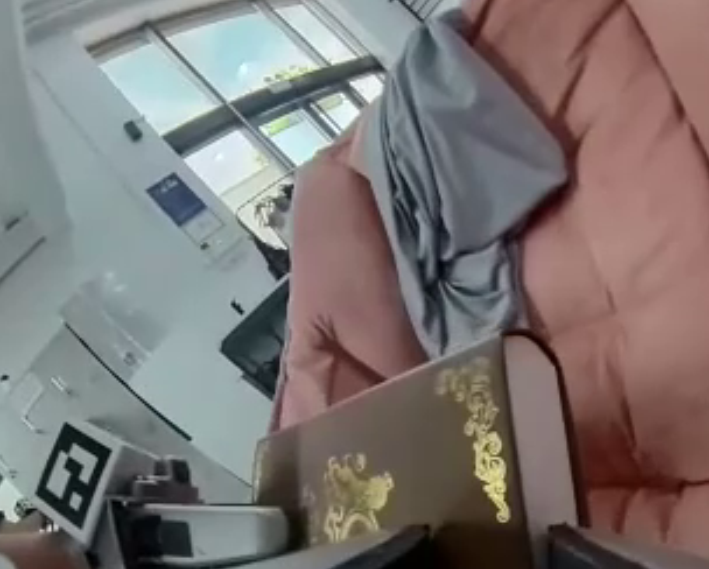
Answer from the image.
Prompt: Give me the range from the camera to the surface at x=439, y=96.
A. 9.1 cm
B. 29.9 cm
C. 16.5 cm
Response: B.

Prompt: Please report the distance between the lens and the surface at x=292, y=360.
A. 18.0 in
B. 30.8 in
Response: A.

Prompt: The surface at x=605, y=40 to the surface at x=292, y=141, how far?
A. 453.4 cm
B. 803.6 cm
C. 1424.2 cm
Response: A.

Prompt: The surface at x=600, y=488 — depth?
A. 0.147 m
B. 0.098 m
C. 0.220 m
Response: C.

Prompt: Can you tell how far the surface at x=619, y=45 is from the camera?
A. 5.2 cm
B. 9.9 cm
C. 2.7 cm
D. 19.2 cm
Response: D.

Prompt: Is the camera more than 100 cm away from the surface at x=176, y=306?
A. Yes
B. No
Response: A.

